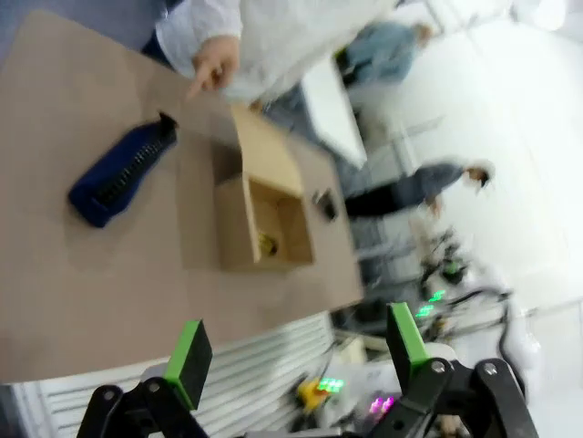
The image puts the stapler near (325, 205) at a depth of 112.5 cm.
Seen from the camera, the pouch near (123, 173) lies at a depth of 38.5 cm.
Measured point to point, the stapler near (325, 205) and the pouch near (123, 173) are 80.9 cm apart.
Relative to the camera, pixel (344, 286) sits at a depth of 110.6 cm.
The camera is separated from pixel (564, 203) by 305.4 cm.
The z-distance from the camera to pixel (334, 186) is 128.3 cm.
